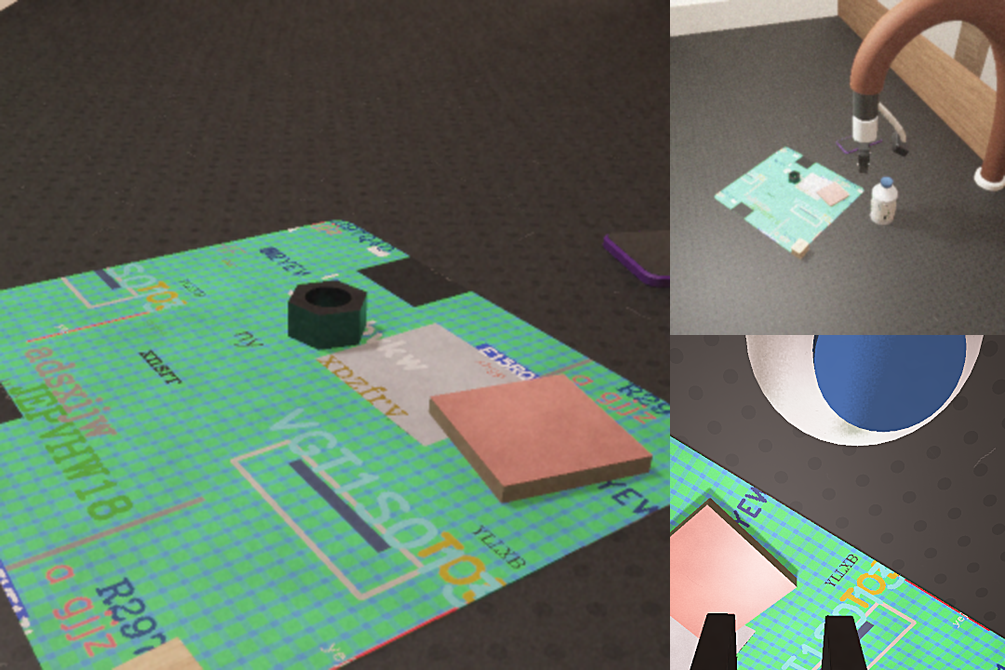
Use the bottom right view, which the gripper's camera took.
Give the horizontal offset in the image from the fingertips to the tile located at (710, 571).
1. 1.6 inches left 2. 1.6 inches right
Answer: 1
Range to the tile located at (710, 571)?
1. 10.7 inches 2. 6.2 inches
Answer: 1
